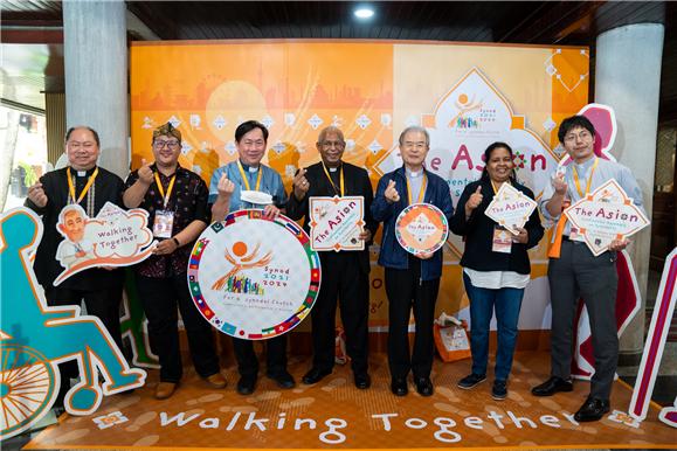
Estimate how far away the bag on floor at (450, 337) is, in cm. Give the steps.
Opposite edges: (445, 312), (445, 362)
Physical span ≈ 38.3 cm
Apparent span = 362 − 312 = 50 px
Focal length ≈ 470 px
Distance = focal length × physical span ÷ apparent span = 470 × 38.3 ÷ 50 = 360.0 cm
